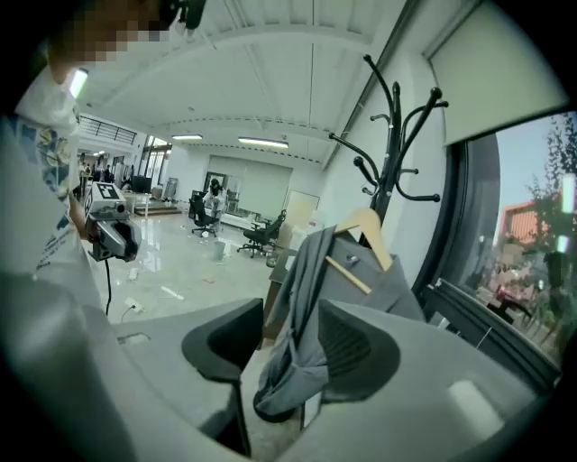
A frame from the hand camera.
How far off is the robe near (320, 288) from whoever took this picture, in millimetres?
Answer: 361 mm
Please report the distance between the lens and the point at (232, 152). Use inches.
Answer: 160.6 in
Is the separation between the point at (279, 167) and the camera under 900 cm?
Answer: yes
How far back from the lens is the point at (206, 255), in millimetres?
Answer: 2301 mm
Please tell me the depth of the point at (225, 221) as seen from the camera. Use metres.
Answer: 4.430 m
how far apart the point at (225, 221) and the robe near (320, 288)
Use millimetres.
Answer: 4694 mm
